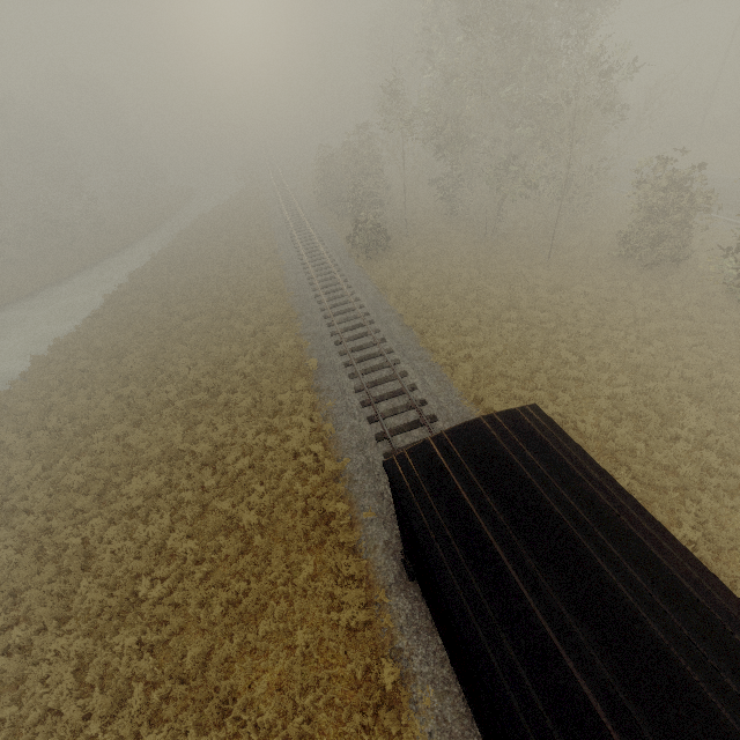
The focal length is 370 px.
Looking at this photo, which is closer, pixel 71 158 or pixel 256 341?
pixel 256 341

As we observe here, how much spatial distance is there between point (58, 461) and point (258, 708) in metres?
14.1

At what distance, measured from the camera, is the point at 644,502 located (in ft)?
37.0

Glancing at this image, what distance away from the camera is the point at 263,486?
13266 mm

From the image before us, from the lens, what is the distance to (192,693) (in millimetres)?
9352

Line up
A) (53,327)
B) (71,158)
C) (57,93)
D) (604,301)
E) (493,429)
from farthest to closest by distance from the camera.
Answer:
1. (57,93)
2. (71,158)
3. (53,327)
4. (604,301)
5. (493,429)

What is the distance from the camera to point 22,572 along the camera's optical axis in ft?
39.5

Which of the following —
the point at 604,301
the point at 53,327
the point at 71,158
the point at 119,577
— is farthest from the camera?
the point at 71,158

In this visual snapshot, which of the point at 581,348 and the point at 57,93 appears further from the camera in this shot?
the point at 57,93

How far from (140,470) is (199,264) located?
75.2 feet

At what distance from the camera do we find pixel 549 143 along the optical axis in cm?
2145

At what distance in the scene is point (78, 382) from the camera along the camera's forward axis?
2053cm

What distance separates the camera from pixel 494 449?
680 cm

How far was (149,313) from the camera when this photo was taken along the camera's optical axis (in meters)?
26.5

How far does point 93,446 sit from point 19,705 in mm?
9178
